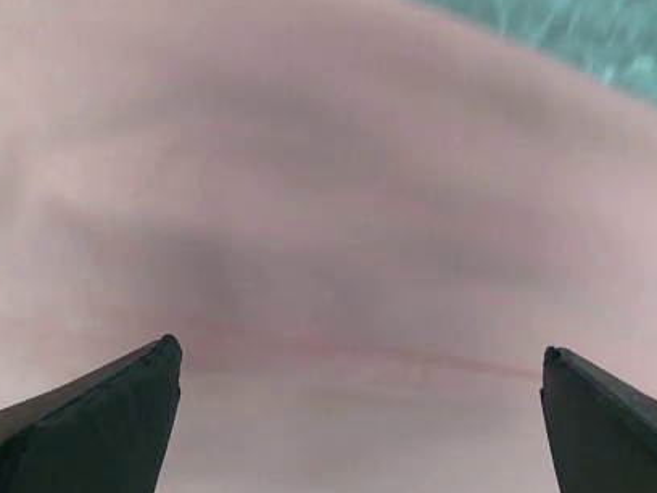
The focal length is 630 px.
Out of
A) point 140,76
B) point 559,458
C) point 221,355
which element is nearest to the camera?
point 559,458

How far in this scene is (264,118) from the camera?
7.39 inches

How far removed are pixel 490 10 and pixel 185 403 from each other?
0.156 m

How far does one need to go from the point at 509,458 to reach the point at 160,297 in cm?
14.6

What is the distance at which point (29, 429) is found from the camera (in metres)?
0.094

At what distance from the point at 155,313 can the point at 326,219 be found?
0.059 meters

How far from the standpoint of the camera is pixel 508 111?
0.202m

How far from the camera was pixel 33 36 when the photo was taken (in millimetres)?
171

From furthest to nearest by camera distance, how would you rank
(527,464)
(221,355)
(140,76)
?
1. (527,464)
2. (221,355)
3. (140,76)

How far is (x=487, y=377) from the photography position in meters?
0.226

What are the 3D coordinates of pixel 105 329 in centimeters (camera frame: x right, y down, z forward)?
(-6.6, 2.5, 19.4)

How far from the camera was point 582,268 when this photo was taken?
0.223m

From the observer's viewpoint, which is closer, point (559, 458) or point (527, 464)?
point (559, 458)

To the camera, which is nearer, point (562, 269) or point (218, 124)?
point (218, 124)

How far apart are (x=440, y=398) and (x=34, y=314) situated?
5.33 inches

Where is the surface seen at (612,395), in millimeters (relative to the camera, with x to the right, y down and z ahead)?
(49, 26, 103)

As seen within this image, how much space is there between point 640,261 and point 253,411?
5.96 inches

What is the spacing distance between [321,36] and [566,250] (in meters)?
0.112

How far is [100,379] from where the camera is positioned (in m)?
0.120

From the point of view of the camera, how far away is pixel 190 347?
0.659ft

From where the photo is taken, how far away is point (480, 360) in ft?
0.735

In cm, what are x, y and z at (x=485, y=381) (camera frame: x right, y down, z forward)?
(5.8, 5.0, 22.7)
